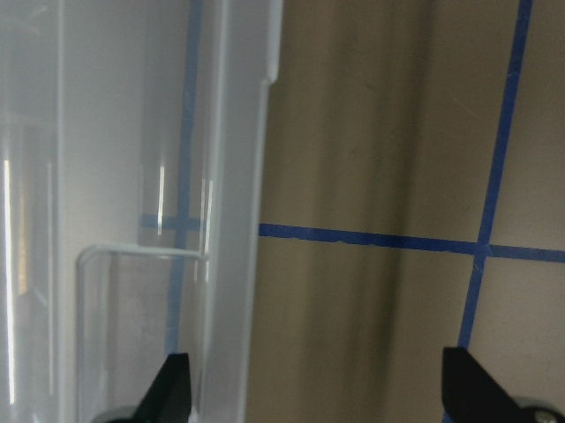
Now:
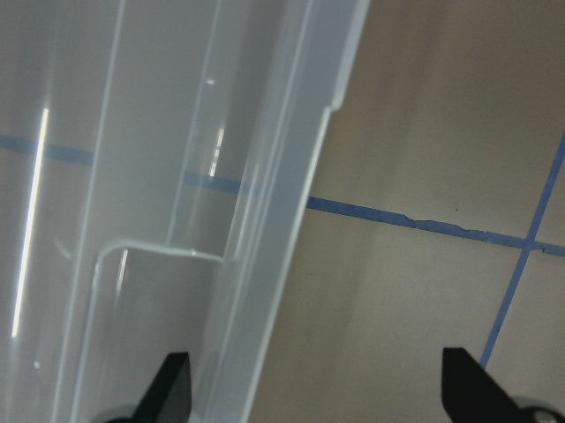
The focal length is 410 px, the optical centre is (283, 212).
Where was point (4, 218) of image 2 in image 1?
[229, 293]
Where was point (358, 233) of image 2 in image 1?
[552, 277]
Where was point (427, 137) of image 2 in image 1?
out of view
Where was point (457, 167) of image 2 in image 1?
out of view
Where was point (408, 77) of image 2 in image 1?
out of view
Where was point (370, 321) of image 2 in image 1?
out of view
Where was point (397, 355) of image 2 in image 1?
out of view
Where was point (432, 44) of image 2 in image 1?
out of view
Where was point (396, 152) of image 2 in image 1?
out of view
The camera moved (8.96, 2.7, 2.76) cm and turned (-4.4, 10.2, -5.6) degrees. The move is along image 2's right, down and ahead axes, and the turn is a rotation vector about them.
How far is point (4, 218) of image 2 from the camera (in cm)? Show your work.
In image 1: (229, 293)
Lens distortion: small
Corrected for the turn = (229, 293) rotated by (4.4, -10.2, 5.6) degrees = (147, 254)
Shift in x = 147 - 4 = 143 px
Pixels from centre = 147 - 283 = -136 px
Depth = (focal length * move right - pixels from centre * move ahead) / shift = (410 * 8.96 - (-136) * 2.76) / 143 = (3673.6 - (-375.36)) / 143 = 4048.96 / 143 = 28.3 cm
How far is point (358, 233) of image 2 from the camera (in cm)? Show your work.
In image 1: (552, 277)
Lens distortion: small
Corrected for the turn = (552, 277) rotated by (4.4, -10.2, 5.6) degrees = (450, 261)
Shift in x = 450 - 358 = 92 px
Pixels from centre = 450 - 283 = 167 px
Depth = (focal length * move right - pixels from centre * move ahead) / shift = (410 * 8.96 - 167 * 2.76) / 92 = (3673.6 - 460.92) / 92 = 3212.68 / 92 = 34.9 cm
